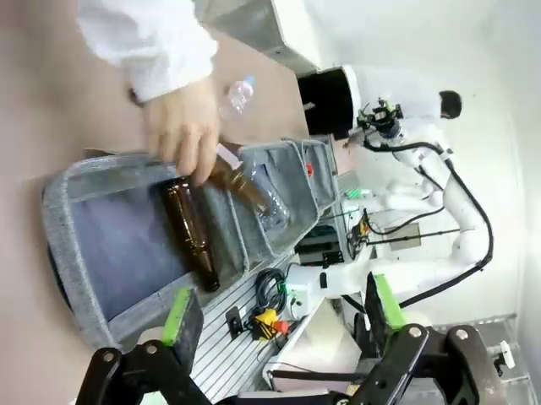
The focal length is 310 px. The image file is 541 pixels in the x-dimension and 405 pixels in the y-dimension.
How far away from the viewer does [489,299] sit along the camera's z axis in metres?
3.03

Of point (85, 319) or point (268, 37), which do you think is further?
point (268, 37)

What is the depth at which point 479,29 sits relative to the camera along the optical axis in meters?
2.46

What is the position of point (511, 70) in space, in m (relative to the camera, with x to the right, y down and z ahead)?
(2.390, -1.356, 2.134)

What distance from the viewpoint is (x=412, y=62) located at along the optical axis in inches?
117.00

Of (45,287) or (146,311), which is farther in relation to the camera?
(146,311)

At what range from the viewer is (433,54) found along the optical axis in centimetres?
283.0

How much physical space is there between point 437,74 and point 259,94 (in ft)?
9.91

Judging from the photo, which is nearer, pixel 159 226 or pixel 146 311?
pixel 146 311

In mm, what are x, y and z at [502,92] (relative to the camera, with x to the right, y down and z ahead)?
(2567, -1271, 2528)

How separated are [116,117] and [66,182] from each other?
0.604ft

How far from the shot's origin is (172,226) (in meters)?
0.47

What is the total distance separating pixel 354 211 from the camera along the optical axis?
205.9cm

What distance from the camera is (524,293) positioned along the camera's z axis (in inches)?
107.42

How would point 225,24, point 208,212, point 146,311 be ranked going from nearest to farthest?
point 146,311 < point 208,212 < point 225,24

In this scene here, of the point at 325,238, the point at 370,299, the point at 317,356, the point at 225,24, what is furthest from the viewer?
the point at 325,238

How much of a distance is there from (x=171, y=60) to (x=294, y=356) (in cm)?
97.3

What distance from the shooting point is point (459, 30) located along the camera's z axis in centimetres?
257.9

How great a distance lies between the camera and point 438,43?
9.053 feet

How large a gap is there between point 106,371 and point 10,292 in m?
0.27

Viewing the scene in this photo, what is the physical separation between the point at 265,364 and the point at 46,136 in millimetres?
870

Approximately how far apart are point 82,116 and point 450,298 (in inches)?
160.54

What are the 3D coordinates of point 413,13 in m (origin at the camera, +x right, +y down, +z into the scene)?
(1.340, -1.810, 2.246)
